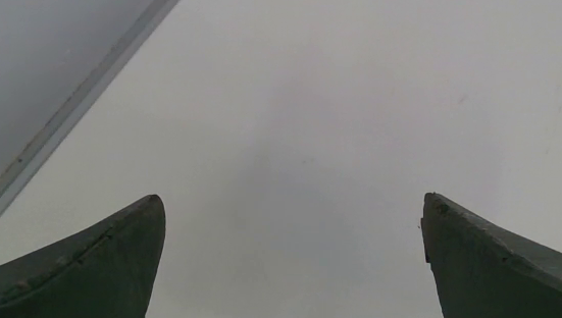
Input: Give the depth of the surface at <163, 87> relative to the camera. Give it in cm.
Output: 32.0 centimeters
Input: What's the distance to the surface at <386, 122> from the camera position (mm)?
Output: 289 millimeters
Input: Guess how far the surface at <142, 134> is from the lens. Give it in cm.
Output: 29.8 centimeters
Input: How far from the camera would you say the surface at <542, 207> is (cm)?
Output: 24.8 centimeters
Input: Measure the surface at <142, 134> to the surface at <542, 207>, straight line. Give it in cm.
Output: 25.4 centimeters
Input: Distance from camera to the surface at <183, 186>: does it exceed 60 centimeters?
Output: no
